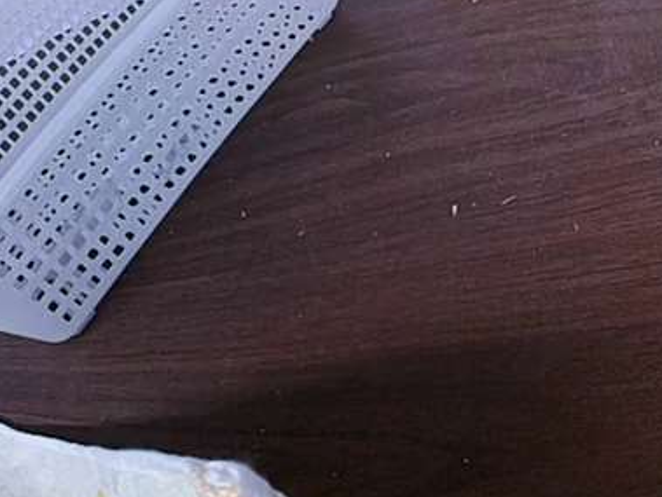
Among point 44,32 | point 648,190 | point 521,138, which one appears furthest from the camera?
point 44,32

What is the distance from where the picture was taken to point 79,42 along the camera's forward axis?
431 millimetres

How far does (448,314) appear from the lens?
225 millimetres

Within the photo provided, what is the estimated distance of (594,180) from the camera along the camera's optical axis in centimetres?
23.1

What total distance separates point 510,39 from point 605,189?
112 millimetres

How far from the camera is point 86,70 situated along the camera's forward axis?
0.438 metres

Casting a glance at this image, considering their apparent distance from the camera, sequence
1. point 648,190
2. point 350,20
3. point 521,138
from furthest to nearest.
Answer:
point 350,20 > point 521,138 > point 648,190

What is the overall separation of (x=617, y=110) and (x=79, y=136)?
0.236 m

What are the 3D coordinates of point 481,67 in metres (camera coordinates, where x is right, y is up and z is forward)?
(0.079, 0.093, 0.292)

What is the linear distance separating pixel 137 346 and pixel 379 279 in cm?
12.1

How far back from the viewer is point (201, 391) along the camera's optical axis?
0.245 metres

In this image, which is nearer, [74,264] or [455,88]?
[74,264]

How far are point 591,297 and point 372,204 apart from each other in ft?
0.350

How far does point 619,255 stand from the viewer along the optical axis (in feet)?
0.688

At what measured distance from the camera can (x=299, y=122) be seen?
1.044 feet

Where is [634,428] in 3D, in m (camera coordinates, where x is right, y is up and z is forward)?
(0.102, -0.060, 0.174)

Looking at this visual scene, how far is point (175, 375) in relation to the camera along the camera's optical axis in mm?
255

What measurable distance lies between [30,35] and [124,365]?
29.1cm

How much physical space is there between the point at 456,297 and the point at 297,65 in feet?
0.627

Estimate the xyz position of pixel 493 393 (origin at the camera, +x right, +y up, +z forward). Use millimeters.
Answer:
(58, -51, 201)

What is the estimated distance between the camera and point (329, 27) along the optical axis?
0.361 meters

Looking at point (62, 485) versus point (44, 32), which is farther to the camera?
point (44, 32)

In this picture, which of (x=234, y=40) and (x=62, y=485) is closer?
(x=62, y=485)
